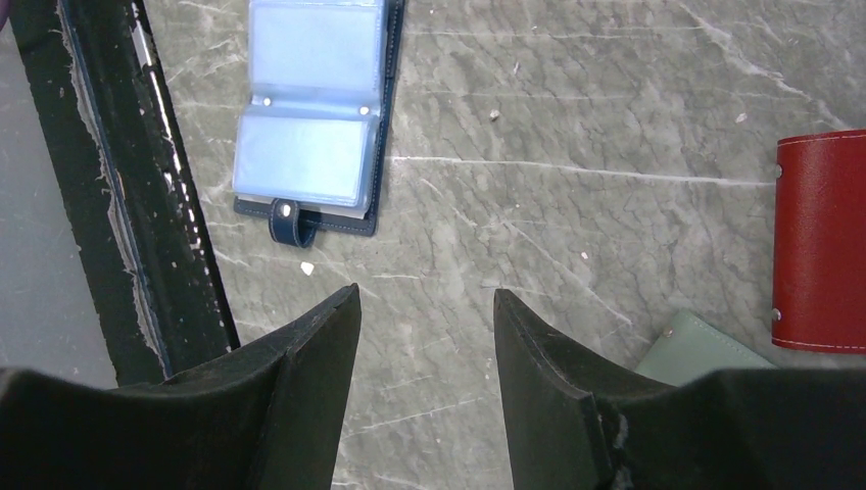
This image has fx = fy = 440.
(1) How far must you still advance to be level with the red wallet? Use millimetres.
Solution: 54
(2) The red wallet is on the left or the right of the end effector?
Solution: right
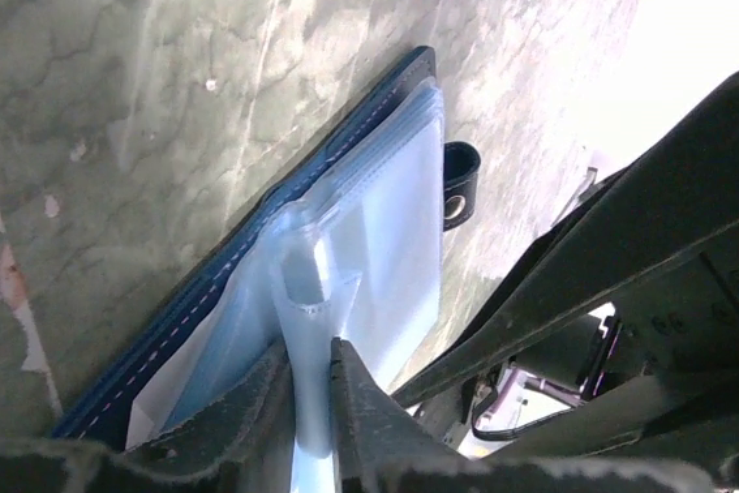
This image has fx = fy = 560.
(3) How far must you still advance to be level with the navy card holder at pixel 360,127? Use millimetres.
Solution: 43
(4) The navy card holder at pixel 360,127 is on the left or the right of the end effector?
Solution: right
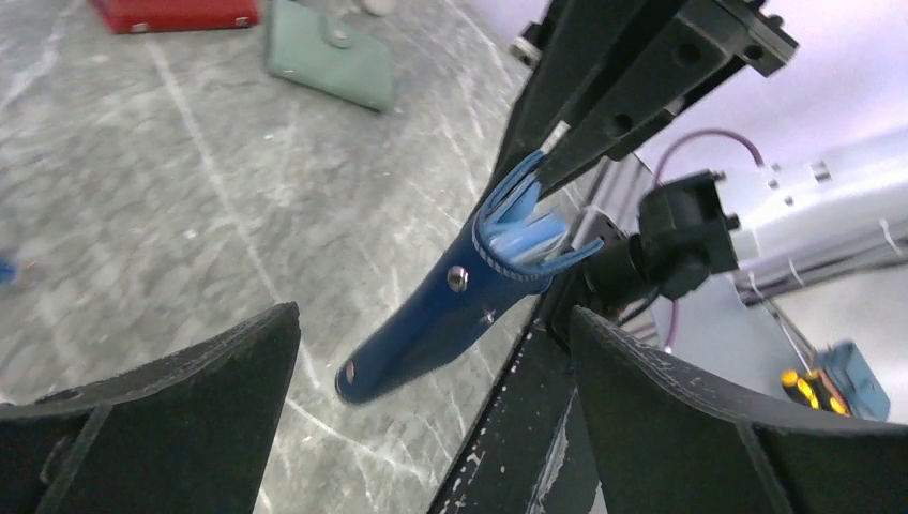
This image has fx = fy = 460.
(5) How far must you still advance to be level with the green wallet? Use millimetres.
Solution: 283
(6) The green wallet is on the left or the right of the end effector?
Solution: left
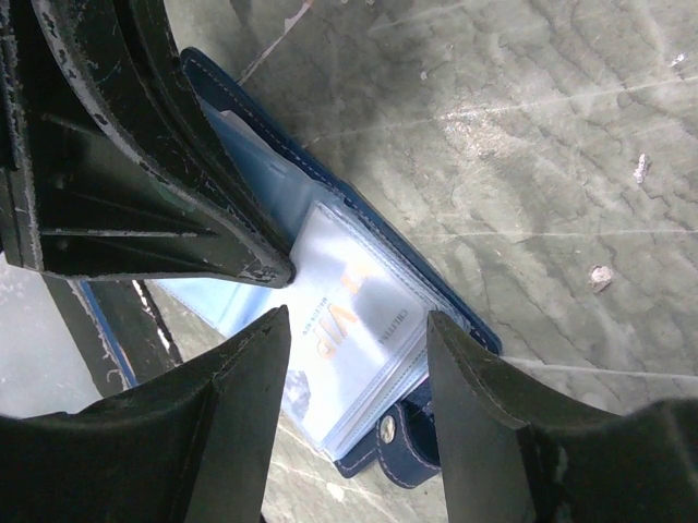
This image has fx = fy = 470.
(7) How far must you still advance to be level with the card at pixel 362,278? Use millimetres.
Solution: 14
